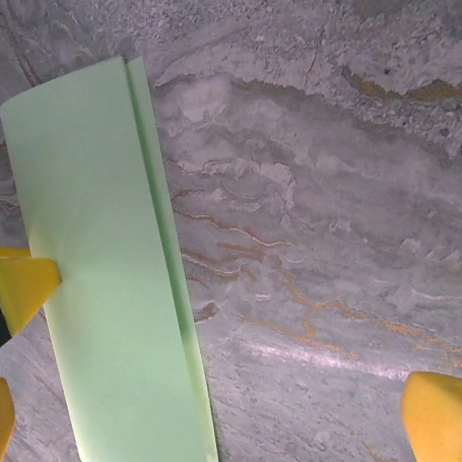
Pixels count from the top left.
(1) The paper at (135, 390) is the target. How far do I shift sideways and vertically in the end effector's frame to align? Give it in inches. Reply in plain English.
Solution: Move 1.4 inches to the left and 3.4 inches down.
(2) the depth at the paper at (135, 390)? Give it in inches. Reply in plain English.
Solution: Maybe 8.2 inches.
